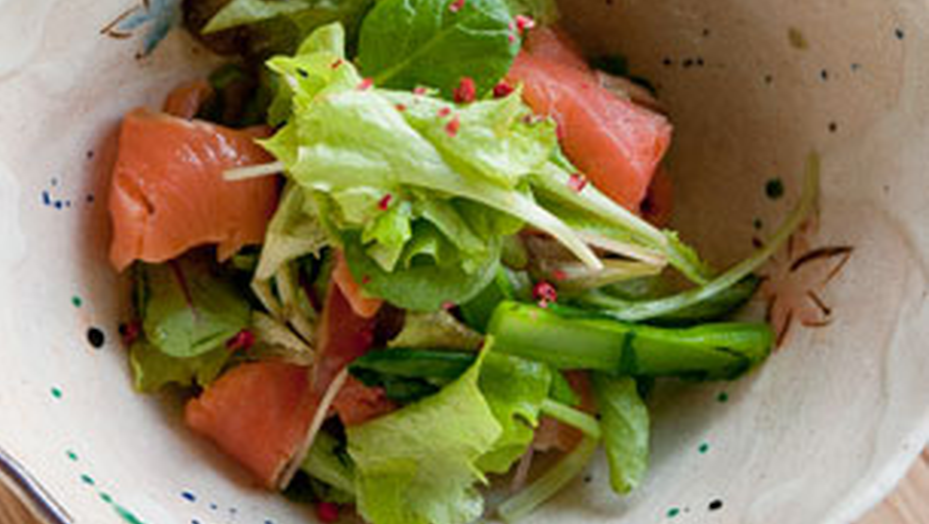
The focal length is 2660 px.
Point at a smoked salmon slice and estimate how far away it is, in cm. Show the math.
Location: (592, 117)
Edges: (525, 44), (650, 184)
Apparent size = sqrt((650 - 525)^2 + (184 - 44)^2) = 188 px
Actual size ≈ 4.2 cm
Depth = focal length * actual size / apparent size = 2660 * 4.2 / 188 = 59.4 cm
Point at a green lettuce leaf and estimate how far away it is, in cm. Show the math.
Location: (406, 178)
Edges: (278, 132), (653, 248)
Apparent size = sqrt((653 - 278)^2 + (248 - 132)^2) = 393 px
Actual size ≈ 8.1 cm
Depth = focal length * actual size / apparent size = 2660 * 8.1 / 393 = 54.8 cm
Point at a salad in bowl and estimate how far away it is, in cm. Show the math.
Location: (415, 248)
Edges: (184, 83), (647, 418)
Apparent size = sqrt((647 - 184)^2 + (418 - 83)^2) = 571 px
Actual size ≈ 12.4 cm
Depth = focal length * actual size / apparent size = 2660 * 12.4 / 571 = 57.8 cm
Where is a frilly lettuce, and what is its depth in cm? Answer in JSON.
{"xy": [446, 458], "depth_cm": 55.9}
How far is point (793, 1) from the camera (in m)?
0.59
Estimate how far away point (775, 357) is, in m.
0.59
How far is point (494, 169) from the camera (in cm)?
54.8
